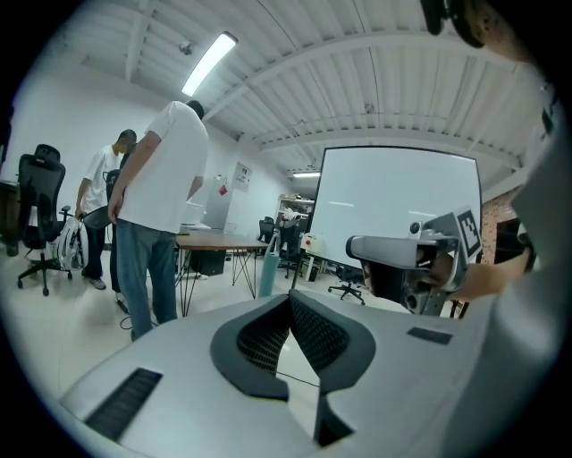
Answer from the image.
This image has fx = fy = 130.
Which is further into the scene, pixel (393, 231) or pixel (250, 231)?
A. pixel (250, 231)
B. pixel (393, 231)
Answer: A.
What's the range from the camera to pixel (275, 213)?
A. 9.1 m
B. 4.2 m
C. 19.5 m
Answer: B.
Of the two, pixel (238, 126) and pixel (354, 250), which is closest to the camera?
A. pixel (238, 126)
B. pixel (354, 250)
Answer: B.
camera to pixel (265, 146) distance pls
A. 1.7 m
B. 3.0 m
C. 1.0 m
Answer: B.
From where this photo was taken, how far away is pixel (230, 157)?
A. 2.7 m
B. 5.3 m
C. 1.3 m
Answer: A.
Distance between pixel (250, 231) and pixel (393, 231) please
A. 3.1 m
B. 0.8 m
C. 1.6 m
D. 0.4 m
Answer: A.
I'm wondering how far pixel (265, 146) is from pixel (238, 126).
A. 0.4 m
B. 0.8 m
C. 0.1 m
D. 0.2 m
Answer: B.
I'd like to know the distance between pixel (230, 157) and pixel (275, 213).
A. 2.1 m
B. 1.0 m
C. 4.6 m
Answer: A.
